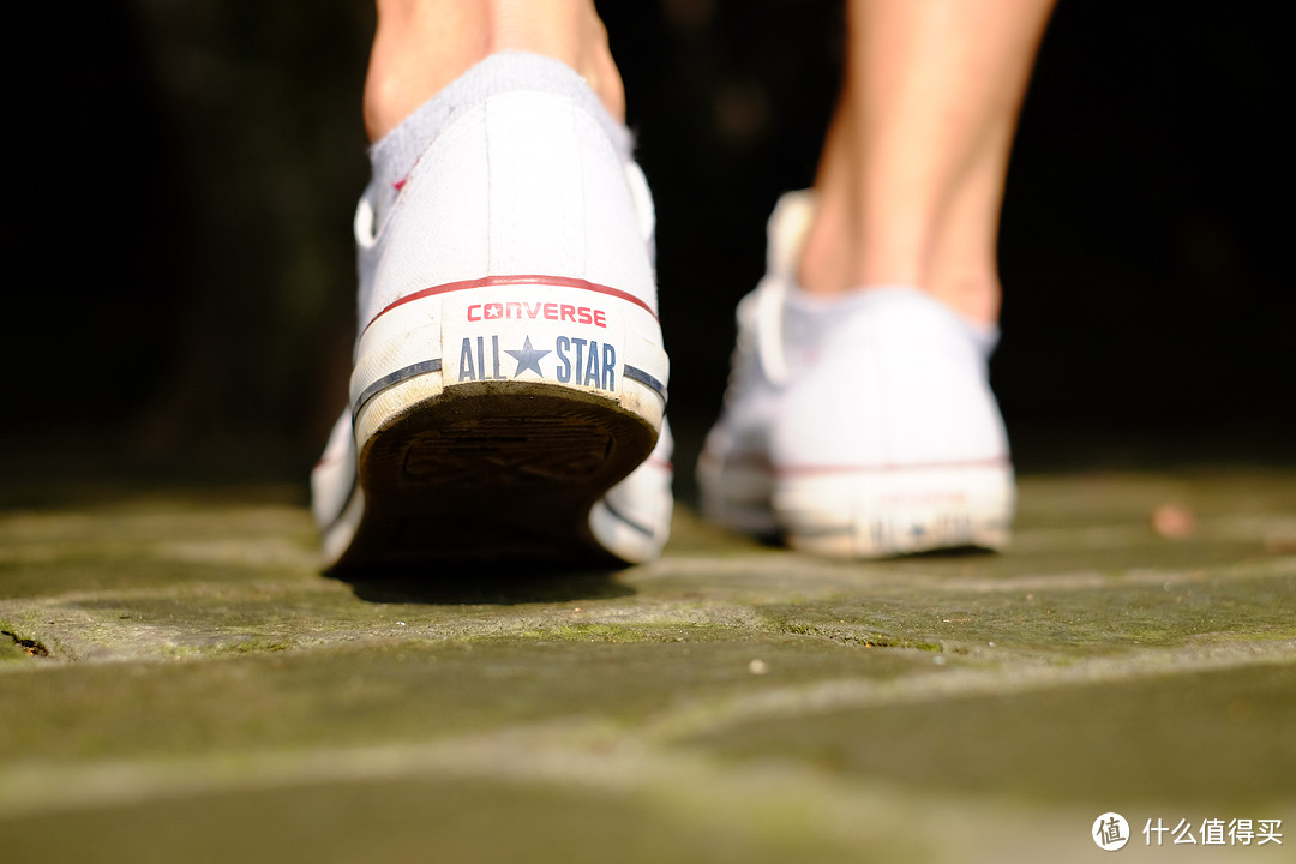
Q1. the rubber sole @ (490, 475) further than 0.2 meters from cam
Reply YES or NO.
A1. YES

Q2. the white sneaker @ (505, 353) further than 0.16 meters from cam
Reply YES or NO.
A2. YES

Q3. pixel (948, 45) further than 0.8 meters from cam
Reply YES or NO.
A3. NO

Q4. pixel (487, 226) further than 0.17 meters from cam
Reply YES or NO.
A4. YES

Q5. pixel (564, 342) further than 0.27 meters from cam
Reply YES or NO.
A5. YES

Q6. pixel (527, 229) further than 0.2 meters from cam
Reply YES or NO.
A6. YES

